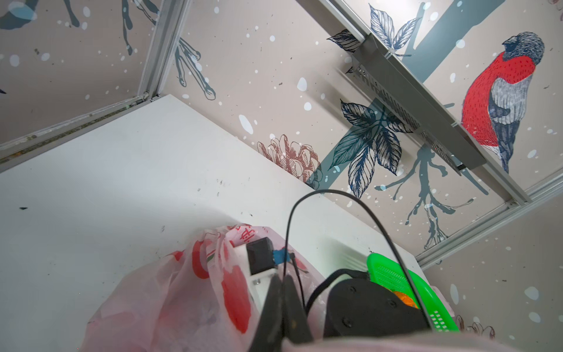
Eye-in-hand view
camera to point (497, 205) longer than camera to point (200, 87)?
Yes

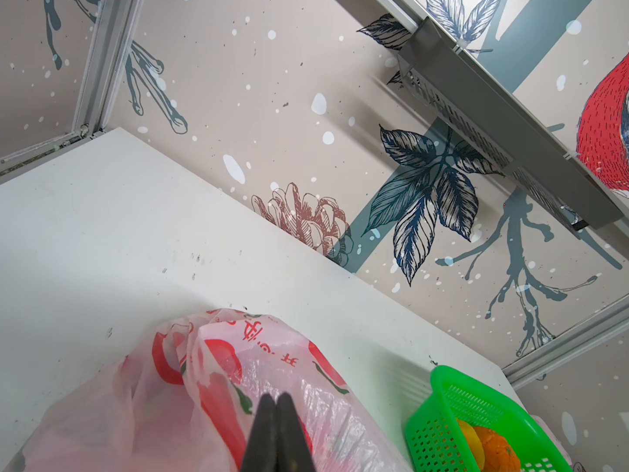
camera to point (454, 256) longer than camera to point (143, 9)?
Yes

